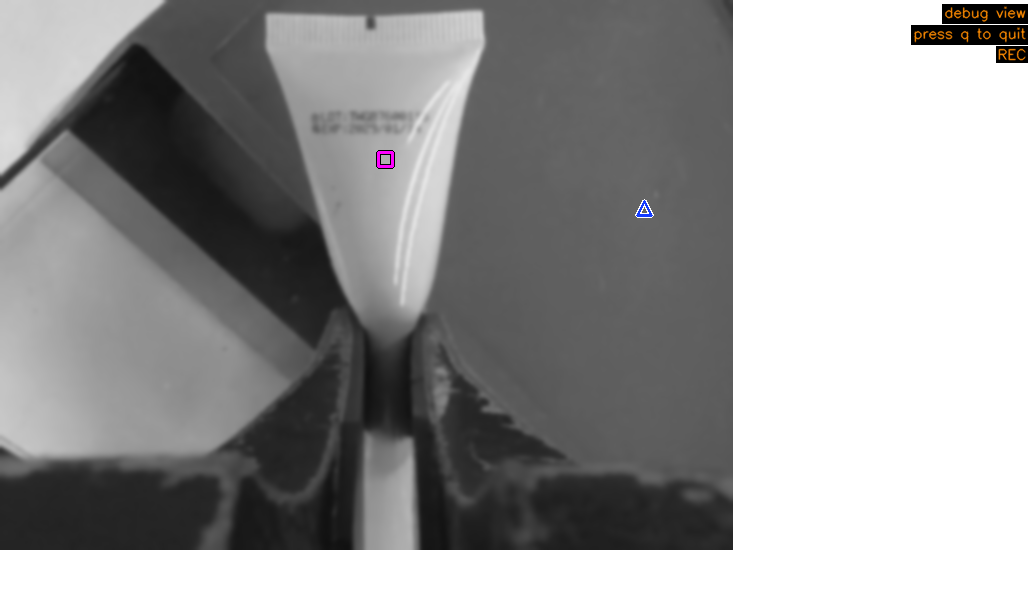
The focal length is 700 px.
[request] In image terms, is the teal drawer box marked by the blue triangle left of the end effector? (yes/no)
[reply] No
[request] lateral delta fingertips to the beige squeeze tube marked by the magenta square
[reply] 0.001 meters left
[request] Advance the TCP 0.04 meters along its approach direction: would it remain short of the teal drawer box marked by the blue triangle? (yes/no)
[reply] Yes
